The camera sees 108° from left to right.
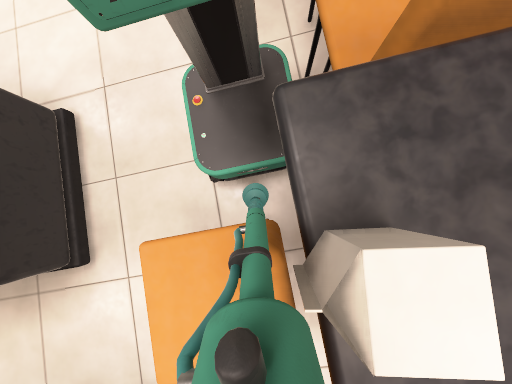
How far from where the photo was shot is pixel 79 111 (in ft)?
3.950

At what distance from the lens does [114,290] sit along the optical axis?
1098 mm

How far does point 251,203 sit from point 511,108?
38.1 cm

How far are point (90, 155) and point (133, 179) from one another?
13.25 inches

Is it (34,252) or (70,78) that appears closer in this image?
(34,252)

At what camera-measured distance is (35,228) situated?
909mm

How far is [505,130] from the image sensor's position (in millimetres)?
255

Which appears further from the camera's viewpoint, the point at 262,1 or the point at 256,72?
the point at 262,1

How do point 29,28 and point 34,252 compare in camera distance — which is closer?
point 34,252

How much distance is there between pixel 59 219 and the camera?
1.016 metres

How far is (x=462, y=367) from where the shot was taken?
14.0 cm

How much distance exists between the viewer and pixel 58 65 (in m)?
1.244

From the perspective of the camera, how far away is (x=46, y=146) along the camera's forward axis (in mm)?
1023

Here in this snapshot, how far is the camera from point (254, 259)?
109 mm

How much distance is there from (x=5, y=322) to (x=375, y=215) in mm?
2084

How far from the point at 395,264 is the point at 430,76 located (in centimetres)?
29.1

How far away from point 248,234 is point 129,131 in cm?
134.5

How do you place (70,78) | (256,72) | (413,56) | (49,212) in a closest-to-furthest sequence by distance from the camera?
(413,56) → (256,72) → (49,212) → (70,78)

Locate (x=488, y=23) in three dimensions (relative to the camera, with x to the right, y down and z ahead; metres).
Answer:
(0.377, -0.273, 0.303)

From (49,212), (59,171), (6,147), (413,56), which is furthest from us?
(59,171)

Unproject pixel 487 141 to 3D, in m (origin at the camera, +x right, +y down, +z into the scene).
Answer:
(0.317, -0.069, 0.257)

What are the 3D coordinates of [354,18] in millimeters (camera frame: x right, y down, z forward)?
(301, -530, 572)

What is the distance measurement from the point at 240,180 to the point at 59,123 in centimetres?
114.3
